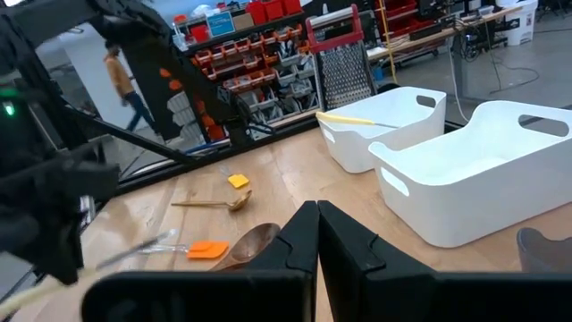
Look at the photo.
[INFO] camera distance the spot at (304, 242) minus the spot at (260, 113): -229.7 centimetres
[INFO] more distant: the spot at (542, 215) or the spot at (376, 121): the spot at (376, 121)
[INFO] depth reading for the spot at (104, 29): 45.1 centimetres
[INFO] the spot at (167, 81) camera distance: 268.0 centimetres
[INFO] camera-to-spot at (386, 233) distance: 33.8 centimetres
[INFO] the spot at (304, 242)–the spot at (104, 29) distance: 53.2 centimetres
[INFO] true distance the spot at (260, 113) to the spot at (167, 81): 100.8 centimetres
